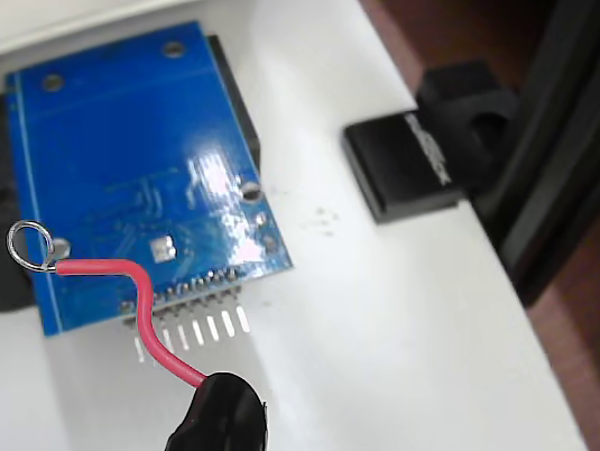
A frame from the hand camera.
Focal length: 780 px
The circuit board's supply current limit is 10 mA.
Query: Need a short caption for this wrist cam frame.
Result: Circuit board with header pins on a tabletop
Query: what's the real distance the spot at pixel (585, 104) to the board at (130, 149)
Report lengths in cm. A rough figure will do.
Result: around 16 centimeters
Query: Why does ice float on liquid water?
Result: Ice is less dense than liquid water because water expands when it freezes.
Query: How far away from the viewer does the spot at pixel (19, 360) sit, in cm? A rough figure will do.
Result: around 29 centimeters
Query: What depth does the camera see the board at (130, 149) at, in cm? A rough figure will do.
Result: around 26 centimeters
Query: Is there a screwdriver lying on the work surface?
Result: No, there's no screwdriver on the surface.
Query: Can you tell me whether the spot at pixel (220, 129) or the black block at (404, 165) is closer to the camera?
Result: the spot at pixel (220, 129)
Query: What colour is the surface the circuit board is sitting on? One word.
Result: White
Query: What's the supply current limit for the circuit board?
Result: 10 mA
